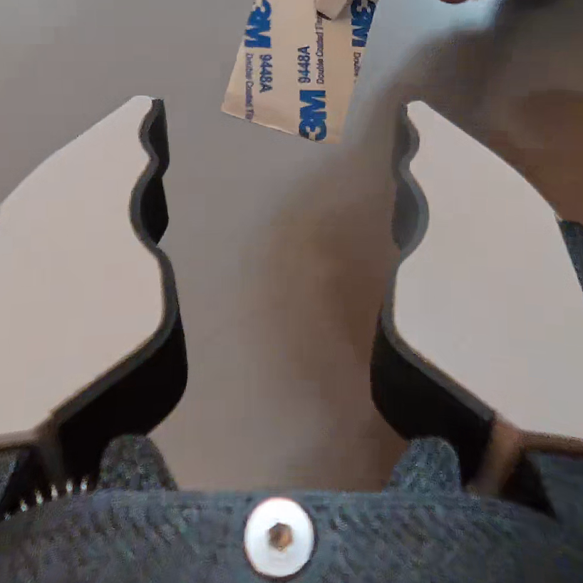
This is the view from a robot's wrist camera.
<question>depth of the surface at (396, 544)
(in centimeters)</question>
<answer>5.7 cm</answer>
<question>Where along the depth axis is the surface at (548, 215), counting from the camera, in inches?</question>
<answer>3.6 in</answer>
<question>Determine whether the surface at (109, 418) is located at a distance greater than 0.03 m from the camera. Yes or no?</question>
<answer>Yes</answer>
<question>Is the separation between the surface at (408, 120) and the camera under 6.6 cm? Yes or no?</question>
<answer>No</answer>
